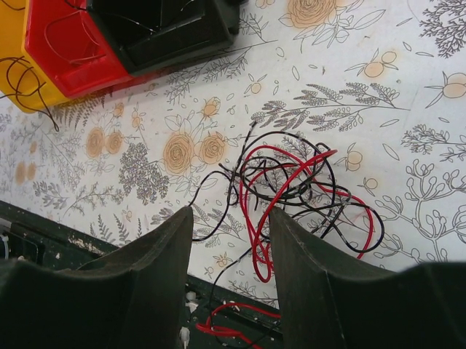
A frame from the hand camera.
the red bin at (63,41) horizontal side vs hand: left
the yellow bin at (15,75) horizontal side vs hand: left
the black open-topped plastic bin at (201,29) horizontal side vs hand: left
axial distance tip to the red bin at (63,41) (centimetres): 25.9
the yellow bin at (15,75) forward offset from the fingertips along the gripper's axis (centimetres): 28.4
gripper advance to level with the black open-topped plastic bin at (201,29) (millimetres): 151
